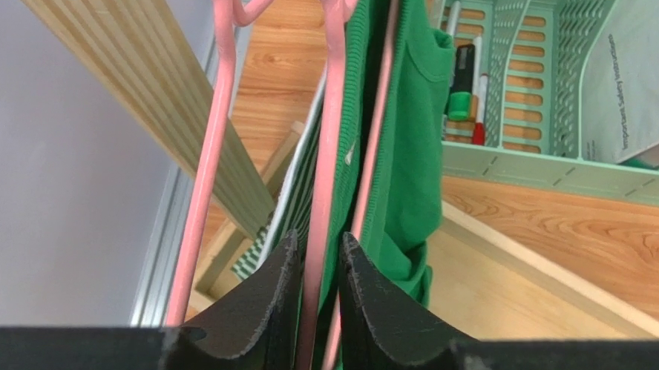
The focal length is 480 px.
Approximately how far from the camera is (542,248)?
556mm

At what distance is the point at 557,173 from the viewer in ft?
1.73

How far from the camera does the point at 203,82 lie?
286mm

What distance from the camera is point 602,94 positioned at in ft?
1.73

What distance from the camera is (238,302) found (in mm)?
92

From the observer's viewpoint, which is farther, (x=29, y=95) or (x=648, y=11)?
(x=648, y=11)

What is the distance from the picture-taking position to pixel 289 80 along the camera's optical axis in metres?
0.64

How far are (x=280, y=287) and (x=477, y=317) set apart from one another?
1.569 ft

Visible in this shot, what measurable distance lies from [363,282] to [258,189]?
376 mm

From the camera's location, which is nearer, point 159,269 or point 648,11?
point 648,11

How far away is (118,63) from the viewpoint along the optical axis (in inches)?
8.50

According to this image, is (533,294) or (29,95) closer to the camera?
(29,95)

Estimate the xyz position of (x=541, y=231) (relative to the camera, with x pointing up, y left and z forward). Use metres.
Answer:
(-0.054, -0.246, 0.562)

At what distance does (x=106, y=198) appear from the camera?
0.51 metres

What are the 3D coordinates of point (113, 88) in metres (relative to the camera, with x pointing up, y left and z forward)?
(0.046, 0.104, 0.228)

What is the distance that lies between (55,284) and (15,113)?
16.9 cm

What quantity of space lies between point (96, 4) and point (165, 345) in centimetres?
19.2
